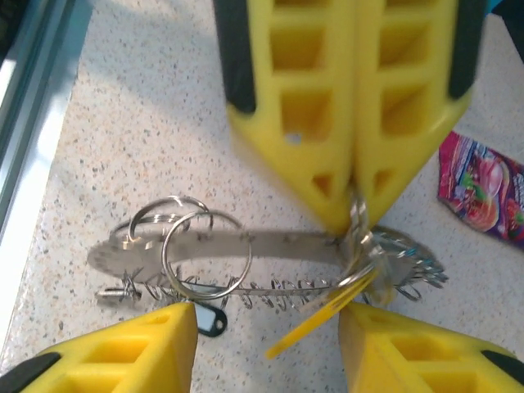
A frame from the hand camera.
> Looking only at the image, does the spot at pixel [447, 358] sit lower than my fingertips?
yes
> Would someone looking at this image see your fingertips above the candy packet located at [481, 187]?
no
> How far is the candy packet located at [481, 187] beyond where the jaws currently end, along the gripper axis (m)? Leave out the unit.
0.272
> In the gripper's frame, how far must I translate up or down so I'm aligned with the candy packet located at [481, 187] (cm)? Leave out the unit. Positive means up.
-7.9
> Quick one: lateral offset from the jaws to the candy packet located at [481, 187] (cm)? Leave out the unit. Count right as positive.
25.2
